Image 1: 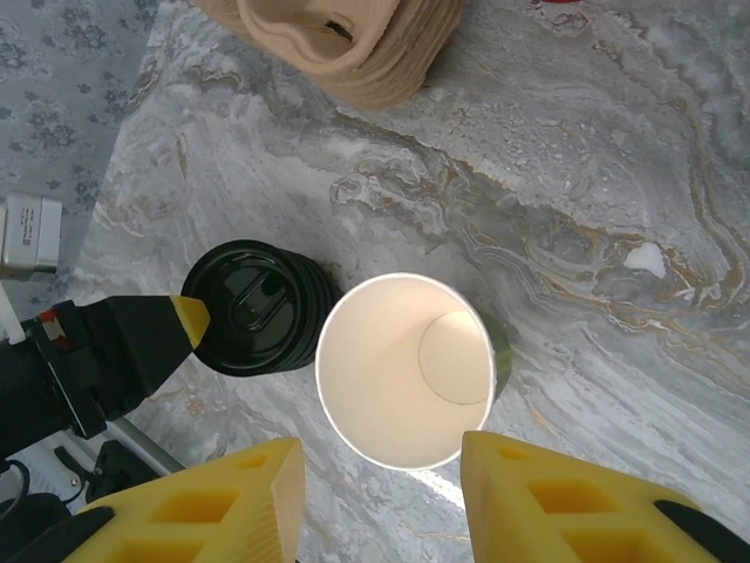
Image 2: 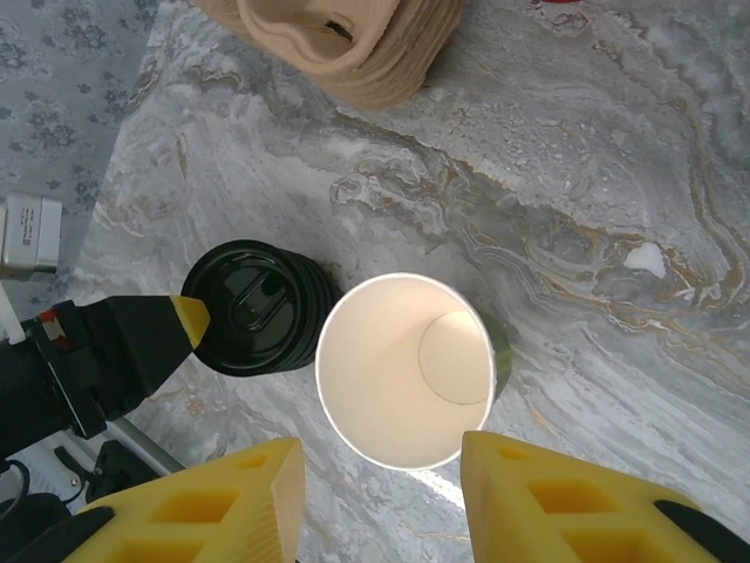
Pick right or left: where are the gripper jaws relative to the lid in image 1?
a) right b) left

a) right

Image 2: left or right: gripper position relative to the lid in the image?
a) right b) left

a) right

